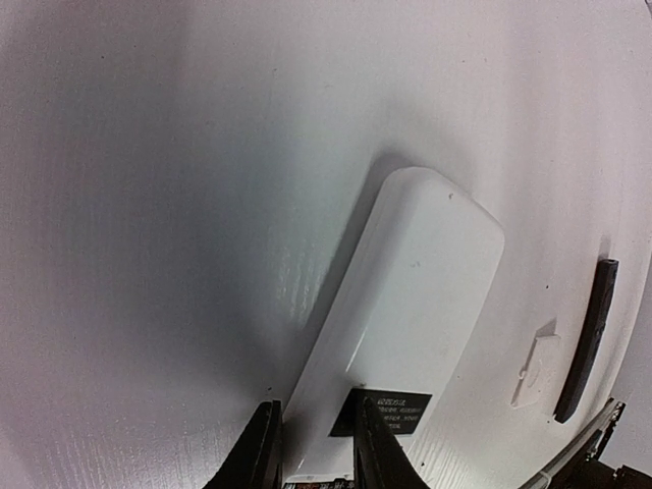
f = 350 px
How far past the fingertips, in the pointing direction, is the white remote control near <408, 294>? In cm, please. Around 1.4 cm
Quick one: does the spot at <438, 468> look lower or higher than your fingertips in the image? Lower
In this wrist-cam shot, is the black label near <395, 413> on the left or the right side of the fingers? Right
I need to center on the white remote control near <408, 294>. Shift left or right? Right
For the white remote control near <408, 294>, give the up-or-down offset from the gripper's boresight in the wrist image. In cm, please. Up by 3.5 cm
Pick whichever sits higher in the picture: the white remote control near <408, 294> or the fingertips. The white remote control near <408, 294>
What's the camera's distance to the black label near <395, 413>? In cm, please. Around 10.0 cm
